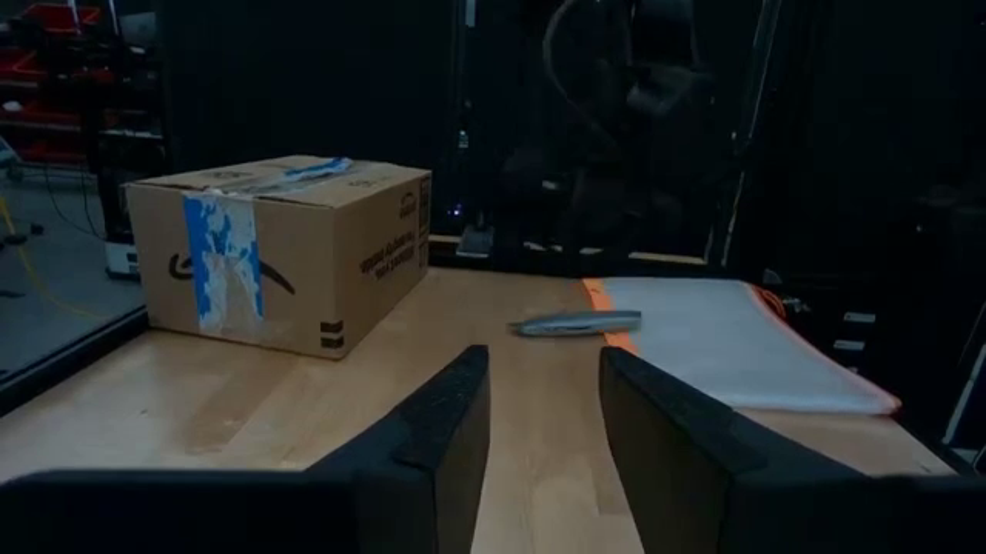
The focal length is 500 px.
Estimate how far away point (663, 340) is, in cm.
56.3
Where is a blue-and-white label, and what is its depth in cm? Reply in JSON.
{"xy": [224, 253], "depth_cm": 45.1}
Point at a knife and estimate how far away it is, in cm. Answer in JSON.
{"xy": [578, 322], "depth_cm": 56.5}
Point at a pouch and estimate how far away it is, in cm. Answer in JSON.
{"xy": [724, 347], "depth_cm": 55.4}
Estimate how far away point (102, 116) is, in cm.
248.1
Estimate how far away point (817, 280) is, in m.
0.81
